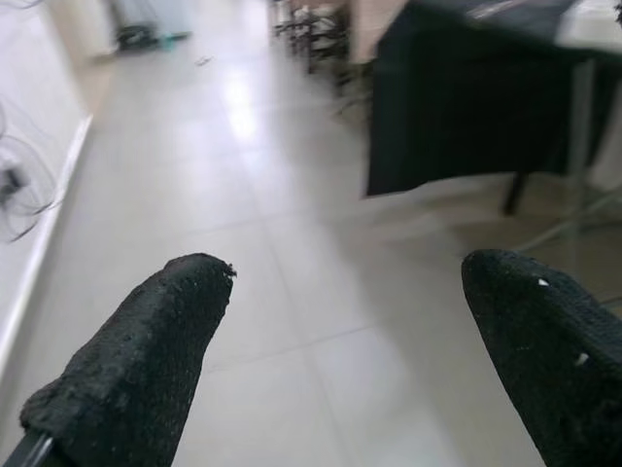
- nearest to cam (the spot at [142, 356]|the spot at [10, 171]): the spot at [142, 356]
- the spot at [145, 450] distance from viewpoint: 0.06 m
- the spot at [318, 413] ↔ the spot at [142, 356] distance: 0.89 m
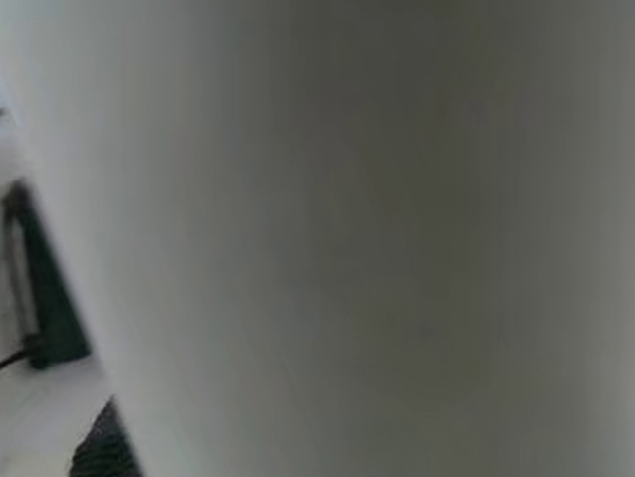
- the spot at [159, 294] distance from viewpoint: 0.06 m
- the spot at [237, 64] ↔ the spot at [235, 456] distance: 0.04 m
